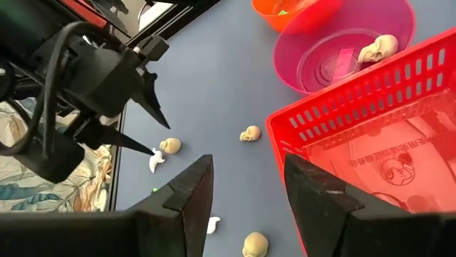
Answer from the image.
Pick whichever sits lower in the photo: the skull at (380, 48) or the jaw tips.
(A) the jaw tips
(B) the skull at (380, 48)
(A) the jaw tips
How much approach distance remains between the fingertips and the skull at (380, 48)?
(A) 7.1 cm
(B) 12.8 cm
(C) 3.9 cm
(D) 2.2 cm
(B) 12.8 cm
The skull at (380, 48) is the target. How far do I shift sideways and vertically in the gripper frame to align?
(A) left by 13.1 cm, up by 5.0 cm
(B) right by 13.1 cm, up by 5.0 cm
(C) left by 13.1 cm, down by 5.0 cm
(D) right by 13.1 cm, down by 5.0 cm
(B) right by 13.1 cm, up by 5.0 cm
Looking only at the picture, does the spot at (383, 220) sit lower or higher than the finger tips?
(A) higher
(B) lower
(B) lower
